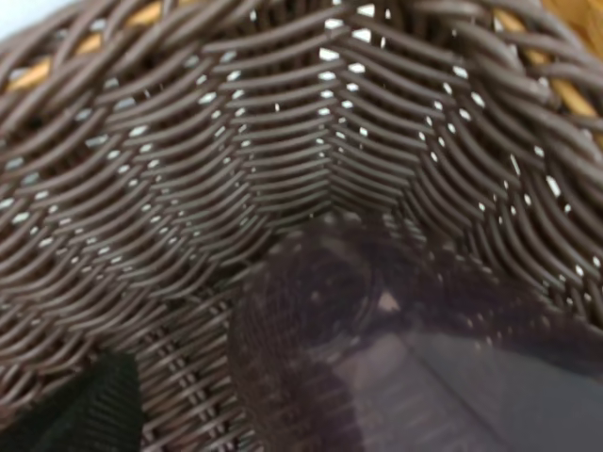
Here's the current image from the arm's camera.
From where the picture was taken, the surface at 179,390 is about 175 mm away.
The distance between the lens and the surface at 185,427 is 173 mm.
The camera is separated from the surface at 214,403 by 175 mm.
